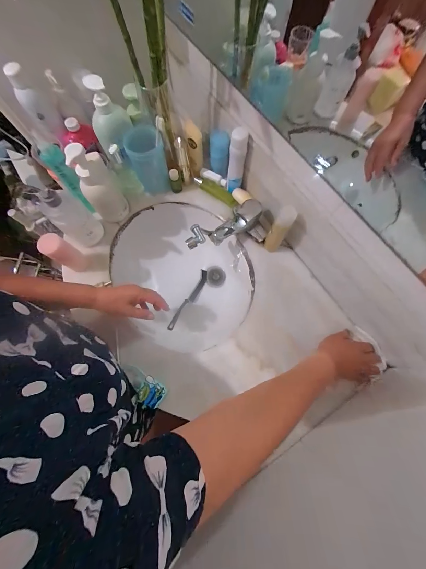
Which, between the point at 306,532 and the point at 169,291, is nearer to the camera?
the point at 306,532

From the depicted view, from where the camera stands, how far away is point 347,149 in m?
0.733

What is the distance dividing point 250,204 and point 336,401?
467 mm

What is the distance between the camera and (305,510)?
0.325m

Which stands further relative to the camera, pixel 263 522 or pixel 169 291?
pixel 169 291

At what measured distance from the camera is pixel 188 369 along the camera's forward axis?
1.627 feet

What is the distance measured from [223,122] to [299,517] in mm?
745

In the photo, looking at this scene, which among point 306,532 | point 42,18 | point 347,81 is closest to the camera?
point 306,532

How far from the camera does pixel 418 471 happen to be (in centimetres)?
27.8

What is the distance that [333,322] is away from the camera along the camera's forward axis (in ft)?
1.675

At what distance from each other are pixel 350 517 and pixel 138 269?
665mm

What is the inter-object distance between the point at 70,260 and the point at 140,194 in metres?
0.248

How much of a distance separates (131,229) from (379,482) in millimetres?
719

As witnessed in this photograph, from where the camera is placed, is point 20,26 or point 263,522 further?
point 20,26

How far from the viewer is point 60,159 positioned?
0.454 meters

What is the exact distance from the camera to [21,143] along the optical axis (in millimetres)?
737

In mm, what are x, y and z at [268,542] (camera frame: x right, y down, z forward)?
(76, 356, 308)

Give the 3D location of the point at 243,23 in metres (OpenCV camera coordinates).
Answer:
(0.075, -0.640, 0.549)

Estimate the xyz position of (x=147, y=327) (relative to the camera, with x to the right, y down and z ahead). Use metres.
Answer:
(-0.172, 0.112, 0.586)

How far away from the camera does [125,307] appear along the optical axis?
0.452 metres

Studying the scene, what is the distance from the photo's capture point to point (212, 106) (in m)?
0.520

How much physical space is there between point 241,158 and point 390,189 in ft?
1.640

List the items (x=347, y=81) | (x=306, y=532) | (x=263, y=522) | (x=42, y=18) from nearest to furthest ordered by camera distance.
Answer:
1. (x=306, y=532)
2. (x=263, y=522)
3. (x=42, y=18)
4. (x=347, y=81)
